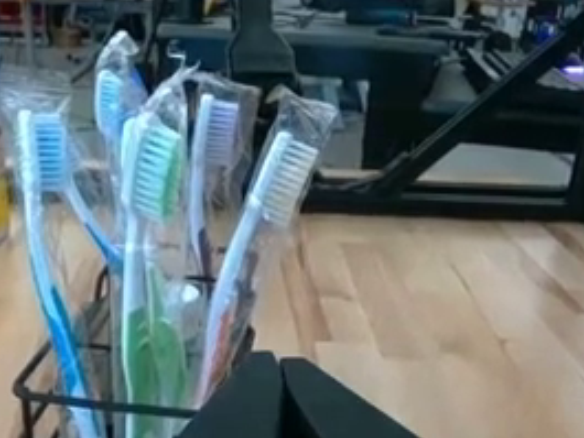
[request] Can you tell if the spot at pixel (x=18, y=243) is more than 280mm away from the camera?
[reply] yes
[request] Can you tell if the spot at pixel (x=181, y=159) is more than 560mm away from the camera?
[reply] no
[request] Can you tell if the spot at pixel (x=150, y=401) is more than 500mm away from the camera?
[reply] no
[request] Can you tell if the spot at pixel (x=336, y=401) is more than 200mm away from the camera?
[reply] no
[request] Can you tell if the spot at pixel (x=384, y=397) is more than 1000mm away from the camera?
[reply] no
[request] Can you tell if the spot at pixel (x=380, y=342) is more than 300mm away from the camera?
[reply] yes
